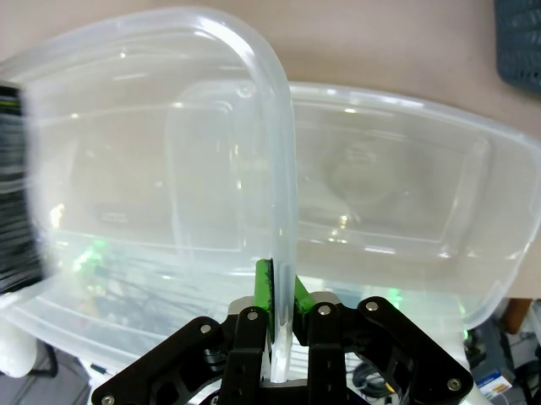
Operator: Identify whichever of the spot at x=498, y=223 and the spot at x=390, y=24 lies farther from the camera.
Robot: the spot at x=498, y=223
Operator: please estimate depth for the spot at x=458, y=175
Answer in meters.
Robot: around 0.289 m
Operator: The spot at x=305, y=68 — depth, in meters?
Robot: around 0.278 m
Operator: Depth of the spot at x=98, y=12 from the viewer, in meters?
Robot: around 0.282 m
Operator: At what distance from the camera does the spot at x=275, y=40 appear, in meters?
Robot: around 0.270 m
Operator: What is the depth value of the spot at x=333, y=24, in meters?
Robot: around 0.252 m
